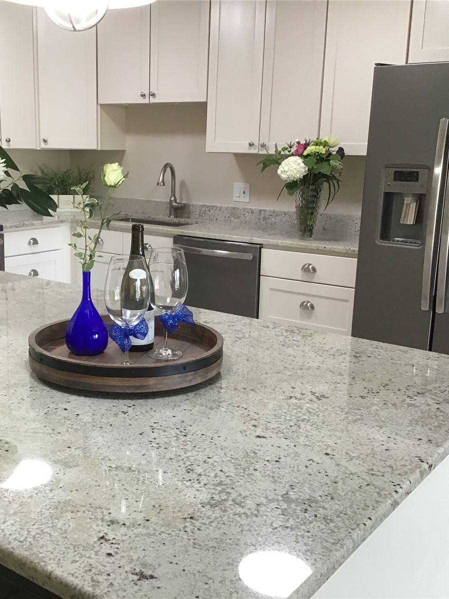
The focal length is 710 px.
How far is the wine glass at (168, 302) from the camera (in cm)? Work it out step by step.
Opposite edges: (167, 247), (170, 360)
Physical size ≈ 26.0 cm
Size in pixels = √((170 − 167)² + (360 − 247)²) = 113 px
Distance from the camera = focal length × physical size ÷ size in pixels = 710 × 26.0 ÷ 113 = 163.4 cm
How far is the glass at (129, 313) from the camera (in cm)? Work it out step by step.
Opposite edges: (127, 256), (127, 364)
Physical size ≈ 23.4 cm
Size in pixels = 364 − 256 = 108 px
Distance from the camera = focal length × physical size ÷ size in pixels = 710 × 23.4 ÷ 108 = 153.8 cm
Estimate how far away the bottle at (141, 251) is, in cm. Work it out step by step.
Opposite edges: (141, 223), (143, 351)
Physical size ≈ 29.9 cm
Size in pixels = √((143 − 141)² + (351 − 223)²) = 128 px
Distance from the camera = focal length × physical size ÷ size in pixels = 710 × 29.9 ÷ 128 = 165.9 cm
